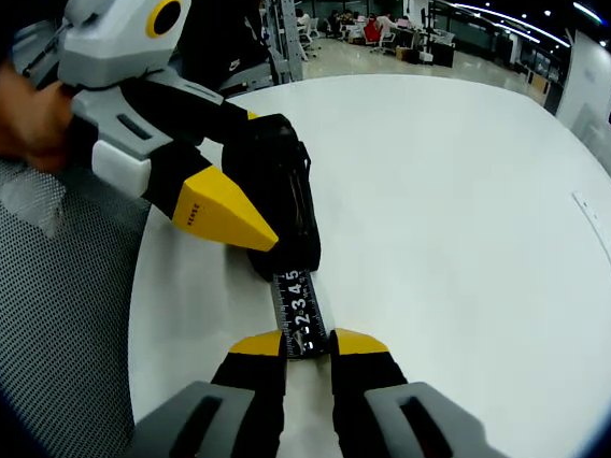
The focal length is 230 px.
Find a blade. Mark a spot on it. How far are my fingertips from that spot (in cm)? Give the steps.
Where the fingertips would meet: at (318, 327), depth ~ 12.5 cm
Blade: at (298, 308), depth ~ 12.1 cm
Ahead = object depth - fingertip depth = 12.1 - 12.5 = -0.4 cm
Right of the fingertips ~ -1.1 cm
Down from the fingertips ~ -1.5 cm
Total distance = sqrt(ahead**2 + right**2 + down**2) = sqrt((-0.4)**2 + (-1.1)**2 + (-1.5)**2) = 1.9 cm
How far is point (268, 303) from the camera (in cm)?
14.0
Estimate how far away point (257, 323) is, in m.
0.132
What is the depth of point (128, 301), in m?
0.160
